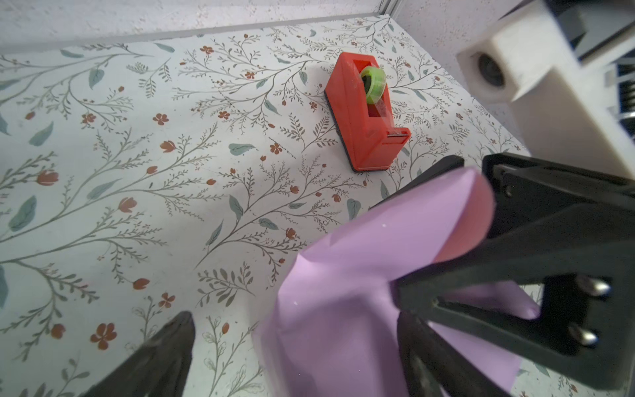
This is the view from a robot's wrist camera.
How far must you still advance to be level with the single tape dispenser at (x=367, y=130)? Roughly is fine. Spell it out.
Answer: Twenty-one centimetres.
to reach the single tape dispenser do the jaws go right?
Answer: Yes.
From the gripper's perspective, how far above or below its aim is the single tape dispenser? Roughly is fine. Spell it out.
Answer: Three centimetres up.
